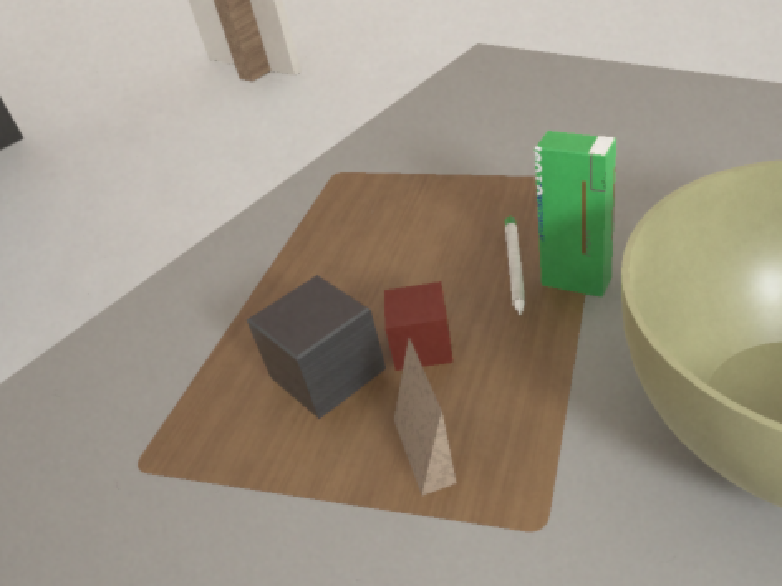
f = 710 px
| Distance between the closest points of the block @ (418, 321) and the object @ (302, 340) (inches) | 0.2 |
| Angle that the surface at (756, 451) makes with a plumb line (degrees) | 5 |
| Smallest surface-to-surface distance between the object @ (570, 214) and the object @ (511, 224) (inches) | 0.4 |
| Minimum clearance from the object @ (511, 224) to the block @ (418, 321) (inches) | 1.5 |
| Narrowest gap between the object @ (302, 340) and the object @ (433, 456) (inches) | 1.1 |
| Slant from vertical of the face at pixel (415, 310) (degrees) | 90 |
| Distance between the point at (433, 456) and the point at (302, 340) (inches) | 3.4 |
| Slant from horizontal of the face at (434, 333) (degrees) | 90 |
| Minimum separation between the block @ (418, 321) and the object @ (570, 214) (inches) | 2.4 |
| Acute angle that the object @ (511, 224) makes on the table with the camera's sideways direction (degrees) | 86 |
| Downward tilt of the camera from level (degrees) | 39 |
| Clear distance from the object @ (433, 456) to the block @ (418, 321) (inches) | 1.2 |
